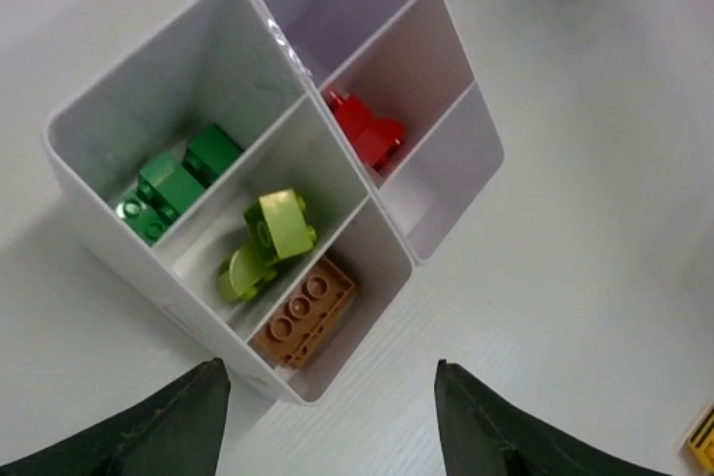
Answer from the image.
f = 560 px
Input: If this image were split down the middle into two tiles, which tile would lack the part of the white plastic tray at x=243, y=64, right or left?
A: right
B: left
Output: A
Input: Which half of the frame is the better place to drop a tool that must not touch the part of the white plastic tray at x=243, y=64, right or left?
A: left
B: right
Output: B
